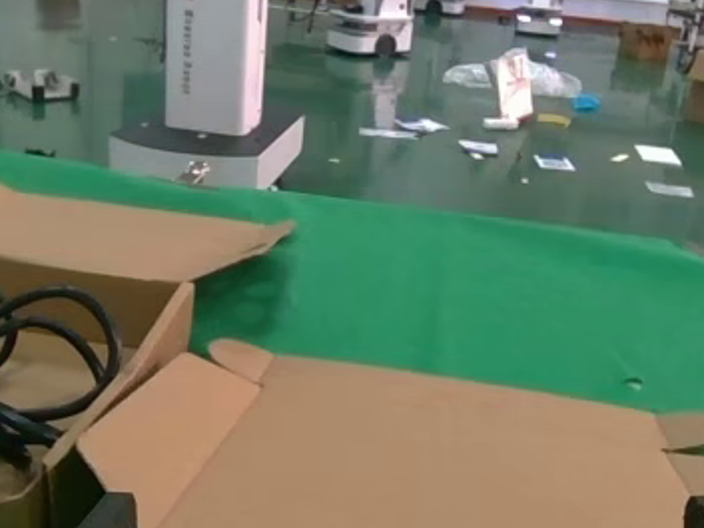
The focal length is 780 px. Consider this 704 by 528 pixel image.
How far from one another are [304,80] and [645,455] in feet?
14.544

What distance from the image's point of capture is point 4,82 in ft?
13.213

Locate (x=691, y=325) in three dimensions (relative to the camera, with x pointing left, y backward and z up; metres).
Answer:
(-0.261, -0.607, -0.047)

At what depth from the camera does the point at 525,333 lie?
1.879ft

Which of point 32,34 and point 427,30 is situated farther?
point 427,30

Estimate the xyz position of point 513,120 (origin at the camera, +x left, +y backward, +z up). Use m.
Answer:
(-0.874, -4.187, 0.781)

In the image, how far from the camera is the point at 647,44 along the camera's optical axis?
20.002ft

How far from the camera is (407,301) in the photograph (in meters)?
0.603

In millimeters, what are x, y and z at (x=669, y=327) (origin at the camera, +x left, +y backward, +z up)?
(-241, -600, -48)

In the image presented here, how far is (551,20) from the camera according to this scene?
6.565 m

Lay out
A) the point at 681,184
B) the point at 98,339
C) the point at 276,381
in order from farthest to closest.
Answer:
1. the point at 681,184
2. the point at 98,339
3. the point at 276,381

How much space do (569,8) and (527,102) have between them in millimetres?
2850

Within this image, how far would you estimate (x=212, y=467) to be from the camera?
0.361 m

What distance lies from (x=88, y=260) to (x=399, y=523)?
29.3 centimetres

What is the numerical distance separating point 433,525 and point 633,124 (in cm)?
444.8

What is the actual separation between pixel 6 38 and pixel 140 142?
326.2 centimetres

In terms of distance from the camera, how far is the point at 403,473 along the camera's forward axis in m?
0.381

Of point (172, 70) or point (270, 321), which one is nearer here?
point (270, 321)

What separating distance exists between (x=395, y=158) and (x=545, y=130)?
1073 mm

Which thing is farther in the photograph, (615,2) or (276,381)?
(615,2)

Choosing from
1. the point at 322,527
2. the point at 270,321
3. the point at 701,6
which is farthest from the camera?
the point at 701,6

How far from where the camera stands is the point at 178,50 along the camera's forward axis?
2.517 meters

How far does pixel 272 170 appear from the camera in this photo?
2.626 meters
